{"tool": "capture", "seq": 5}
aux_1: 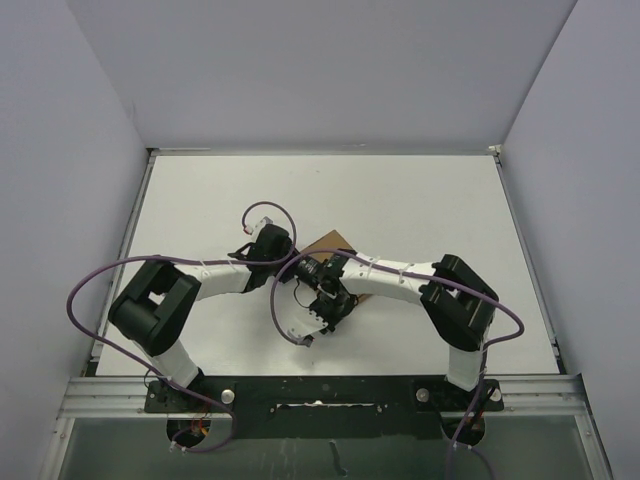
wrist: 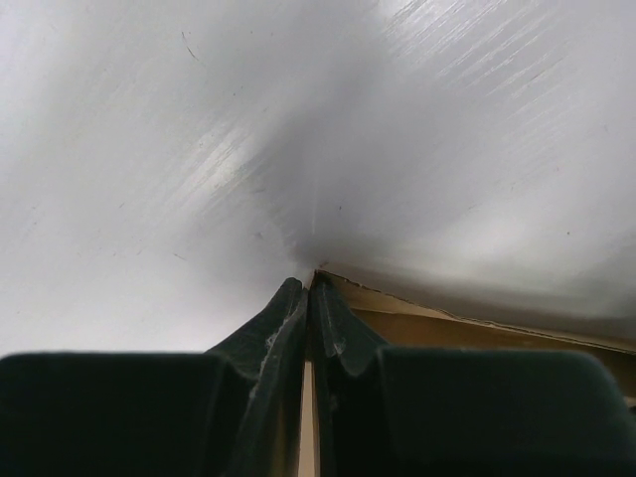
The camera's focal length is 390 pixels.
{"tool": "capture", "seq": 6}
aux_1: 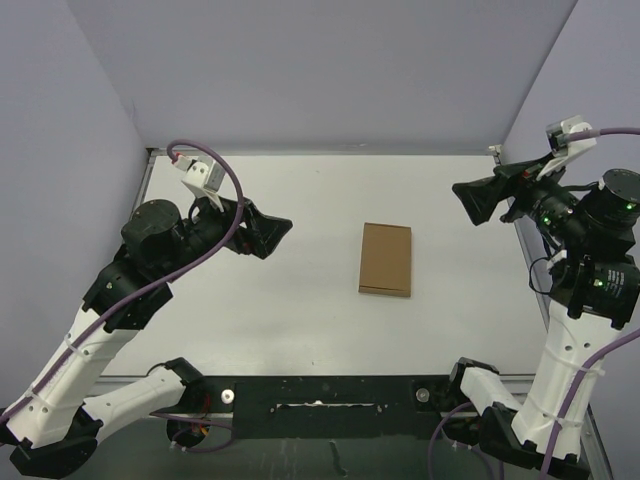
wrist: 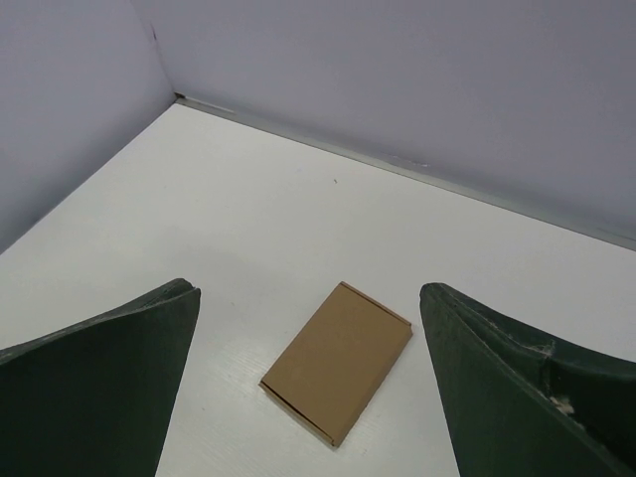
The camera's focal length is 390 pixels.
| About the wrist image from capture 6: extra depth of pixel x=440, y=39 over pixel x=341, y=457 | 82 mm |
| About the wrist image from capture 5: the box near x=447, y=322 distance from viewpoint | 175 mm |
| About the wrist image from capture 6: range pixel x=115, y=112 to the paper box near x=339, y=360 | 806 mm |
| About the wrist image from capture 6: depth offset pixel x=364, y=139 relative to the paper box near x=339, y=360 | 278 mm |
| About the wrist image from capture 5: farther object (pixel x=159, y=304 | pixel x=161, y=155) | Pixel x=159, y=304 |
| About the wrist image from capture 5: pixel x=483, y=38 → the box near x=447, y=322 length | 117 mm |
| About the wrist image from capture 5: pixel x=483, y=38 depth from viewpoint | 104 mm |
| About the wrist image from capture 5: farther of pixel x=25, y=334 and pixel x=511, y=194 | Pixel x=25, y=334 |
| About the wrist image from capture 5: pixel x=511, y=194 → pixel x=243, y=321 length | 125 mm |
